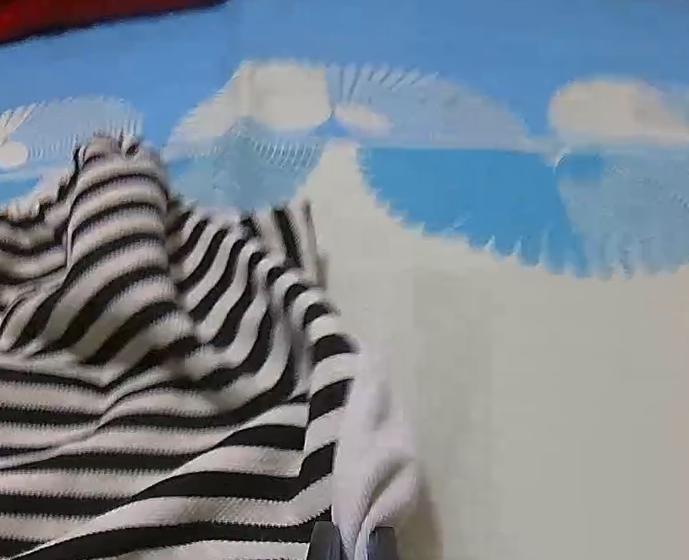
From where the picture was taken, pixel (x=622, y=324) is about 296 mm away.
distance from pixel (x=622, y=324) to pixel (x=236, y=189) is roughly 249 mm
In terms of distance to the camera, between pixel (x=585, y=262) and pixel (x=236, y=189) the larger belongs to pixel (x=236, y=189).
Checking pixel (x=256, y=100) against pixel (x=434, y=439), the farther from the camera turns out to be pixel (x=256, y=100).
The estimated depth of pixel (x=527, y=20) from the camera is 726 mm.
